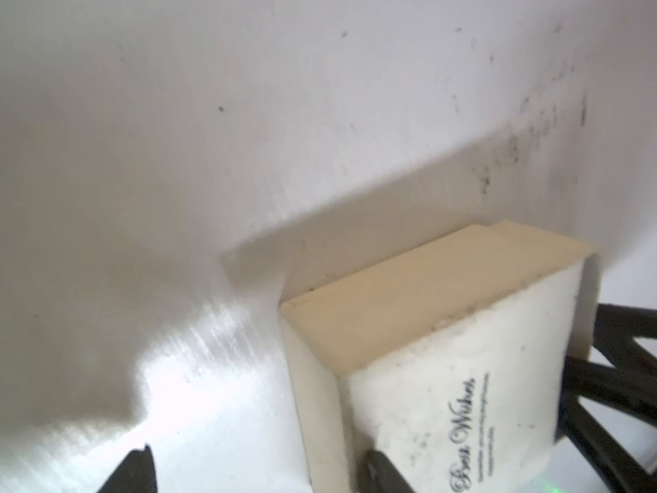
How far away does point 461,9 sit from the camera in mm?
111

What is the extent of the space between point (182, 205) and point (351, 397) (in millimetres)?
57

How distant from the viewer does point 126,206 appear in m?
0.08

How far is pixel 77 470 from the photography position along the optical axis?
0.289 ft

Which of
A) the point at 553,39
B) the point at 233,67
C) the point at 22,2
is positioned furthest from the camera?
the point at 553,39

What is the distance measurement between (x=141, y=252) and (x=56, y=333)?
0.03 metres

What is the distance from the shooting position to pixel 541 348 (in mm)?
126

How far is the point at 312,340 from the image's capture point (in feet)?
0.31

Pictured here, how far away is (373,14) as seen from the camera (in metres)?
0.10

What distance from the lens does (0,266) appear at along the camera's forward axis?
67mm

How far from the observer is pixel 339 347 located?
3.60 inches

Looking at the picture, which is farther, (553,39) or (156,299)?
(553,39)

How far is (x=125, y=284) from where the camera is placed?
0.08 m

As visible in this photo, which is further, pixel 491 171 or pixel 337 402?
pixel 491 171

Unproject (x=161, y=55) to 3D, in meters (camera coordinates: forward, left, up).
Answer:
(0.073, 0.035, 0.037)

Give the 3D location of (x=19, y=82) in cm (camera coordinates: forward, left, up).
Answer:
(6.1, 5.8, 2.9)

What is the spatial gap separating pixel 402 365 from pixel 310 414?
35 mm

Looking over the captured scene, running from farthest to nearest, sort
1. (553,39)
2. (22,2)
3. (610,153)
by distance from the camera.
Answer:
(610,153), (553,39), (22,2)

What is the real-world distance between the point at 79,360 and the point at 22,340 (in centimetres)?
1.4

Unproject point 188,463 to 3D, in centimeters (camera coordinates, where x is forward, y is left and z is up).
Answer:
(10.6, 4.3, -6.2)

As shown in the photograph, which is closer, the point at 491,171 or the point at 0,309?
the point at 0,309

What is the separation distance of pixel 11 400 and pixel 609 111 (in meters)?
0.21

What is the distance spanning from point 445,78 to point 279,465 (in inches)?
4.95
